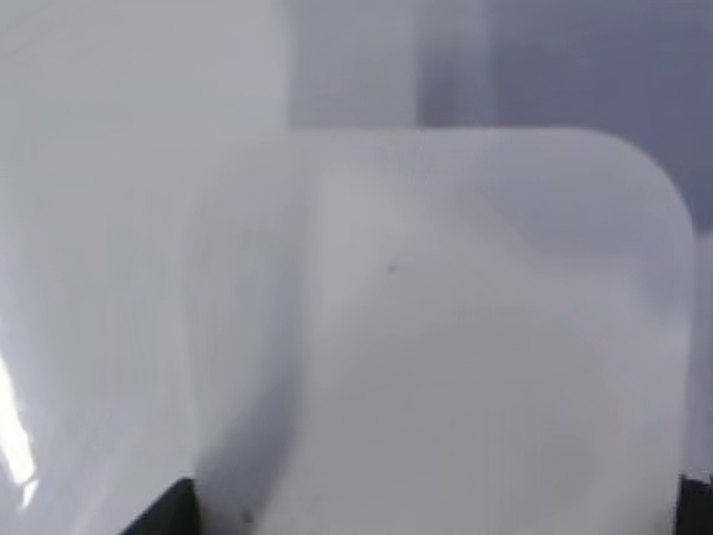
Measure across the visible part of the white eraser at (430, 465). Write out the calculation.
Real size ≈ 5.9 cm
Edges: (197, 465), (680, 465)
Apparent size = 680 − 197 = 483 px
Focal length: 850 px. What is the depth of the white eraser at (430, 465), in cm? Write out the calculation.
Distance from the camera = focal length × real size ÷ apparent size = 850 × 5.9 ÷ 483 = 10.4 cm
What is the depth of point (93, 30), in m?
0.150
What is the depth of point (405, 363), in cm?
10.1
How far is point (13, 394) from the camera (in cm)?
18.6
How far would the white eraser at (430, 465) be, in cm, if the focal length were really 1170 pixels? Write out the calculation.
Distance from the camera = focal length × real size ÷ apparent size = 1170 × 5.9 ÷ 483 = 14.3 cm
